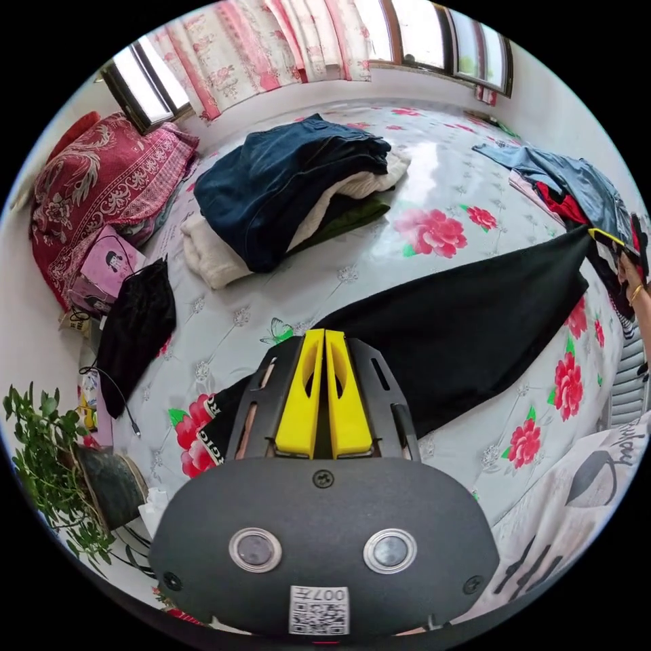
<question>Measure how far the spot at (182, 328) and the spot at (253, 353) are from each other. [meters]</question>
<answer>0.192 meters.</answer>
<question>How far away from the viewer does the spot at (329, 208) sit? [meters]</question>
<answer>0.312 meters.</answer>
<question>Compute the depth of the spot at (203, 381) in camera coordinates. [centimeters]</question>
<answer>28.3 centimeters.</answer>
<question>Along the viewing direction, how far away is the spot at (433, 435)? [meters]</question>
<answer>0.211 meters.</answer>
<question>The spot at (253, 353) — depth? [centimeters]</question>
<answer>28.6 centimeters.</answer>
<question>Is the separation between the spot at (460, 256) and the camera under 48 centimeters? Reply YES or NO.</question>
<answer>YES.</answer>
